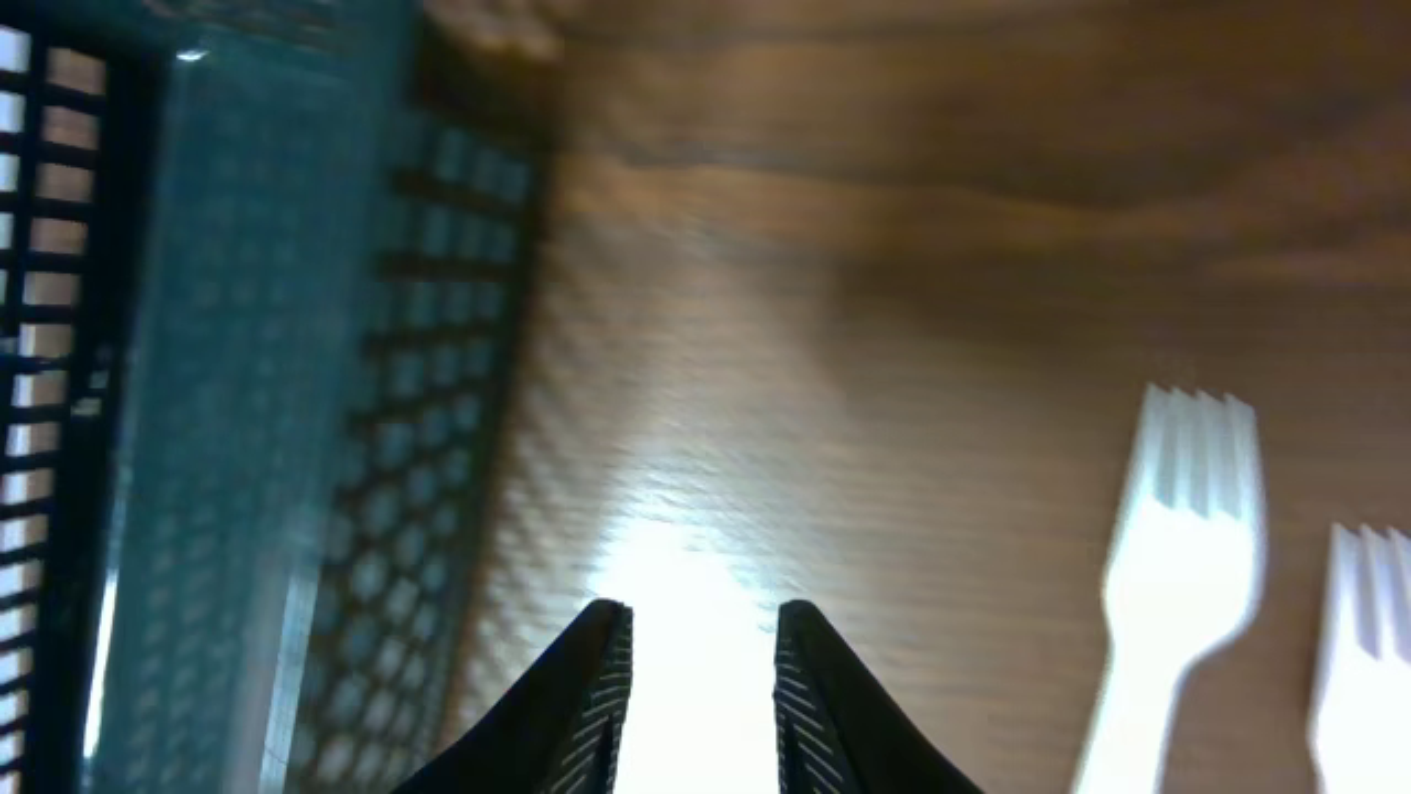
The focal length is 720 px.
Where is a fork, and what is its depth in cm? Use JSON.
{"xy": [1182, 585], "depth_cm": 15.5}
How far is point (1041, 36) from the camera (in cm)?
14.6
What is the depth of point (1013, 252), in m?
0.152
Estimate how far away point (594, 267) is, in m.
0.168
